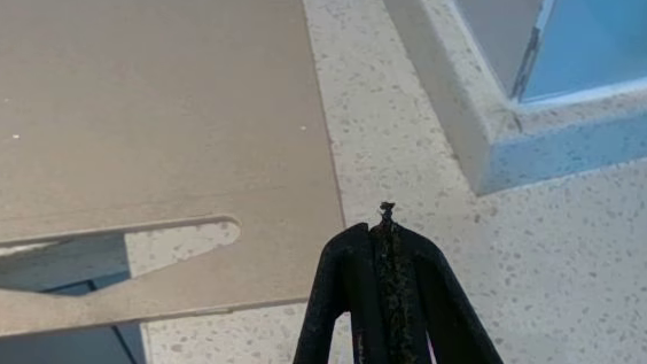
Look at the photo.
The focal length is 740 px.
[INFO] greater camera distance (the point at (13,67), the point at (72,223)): point at (13,67)
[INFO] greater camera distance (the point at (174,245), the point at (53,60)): point at (53,60)
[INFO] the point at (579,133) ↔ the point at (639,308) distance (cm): 8.6
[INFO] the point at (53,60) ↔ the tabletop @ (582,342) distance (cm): 31.5
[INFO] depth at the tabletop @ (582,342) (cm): 32.5
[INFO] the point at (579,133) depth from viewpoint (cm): 35.5
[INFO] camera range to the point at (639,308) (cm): 33.6
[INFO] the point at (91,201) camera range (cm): 36.8
